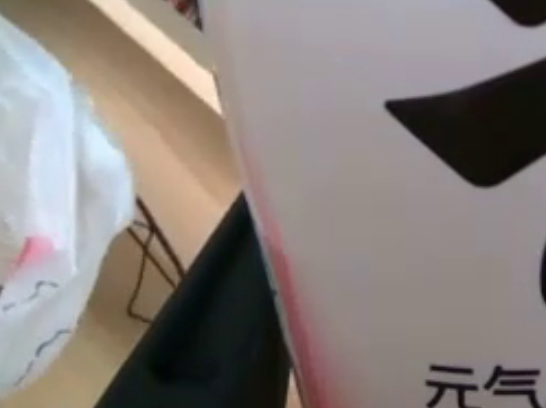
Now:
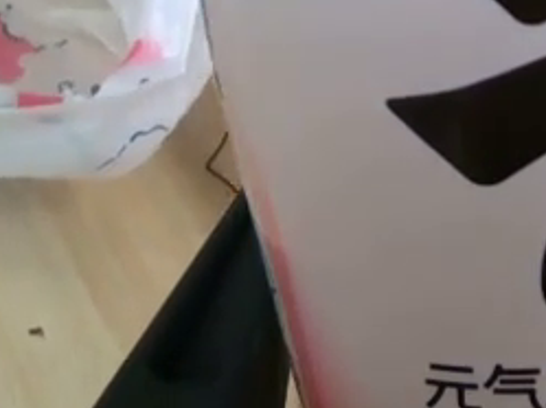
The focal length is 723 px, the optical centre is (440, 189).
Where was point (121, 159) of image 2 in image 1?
[32, 371]
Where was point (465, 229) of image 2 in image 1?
moved
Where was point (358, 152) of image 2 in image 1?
moved
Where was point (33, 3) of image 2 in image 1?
out of view
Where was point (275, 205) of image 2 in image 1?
on the gripper
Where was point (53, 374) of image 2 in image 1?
out of view
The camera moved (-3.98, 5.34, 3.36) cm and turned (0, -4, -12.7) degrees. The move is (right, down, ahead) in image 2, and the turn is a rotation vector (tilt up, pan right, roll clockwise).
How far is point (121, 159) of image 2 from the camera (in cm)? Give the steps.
Match in image 1: (32, 371)
Lens distortion: small
Without the rotation = (32, 371) rotated by (0, 4, 12.7) degrees = (67, 279)
Disparity in y = 279 - 159 = 120 px
Pixels from centre = 279 - 189 = 90 px
Depth = (focal length * move down - pixels from centre * move ahead) / disparity = (723 * 5.34 - 90 * 3.36) / 120 = (3860.82 - 302.4) / 120 = 3558.42 / 120 = 29.7 cm
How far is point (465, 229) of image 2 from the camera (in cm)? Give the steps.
Match in image 1: it moved, so can't triangulate
Depth ~ 6.6 cm
